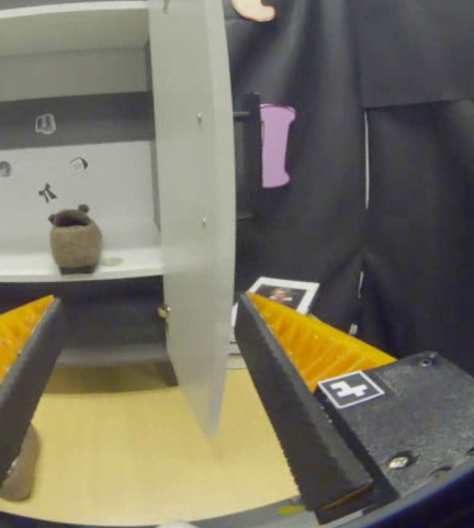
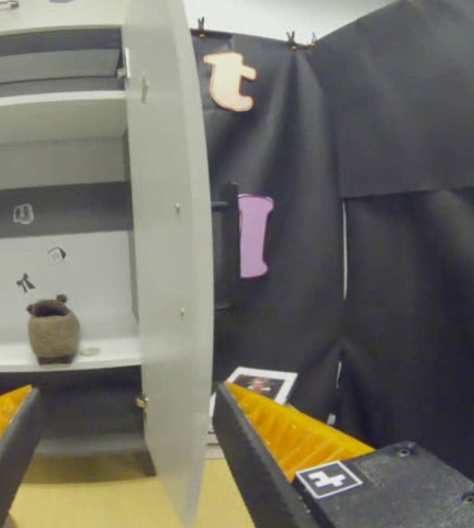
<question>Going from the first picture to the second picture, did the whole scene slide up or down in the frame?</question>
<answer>down</answer>
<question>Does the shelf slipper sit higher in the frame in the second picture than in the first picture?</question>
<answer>no</answer>
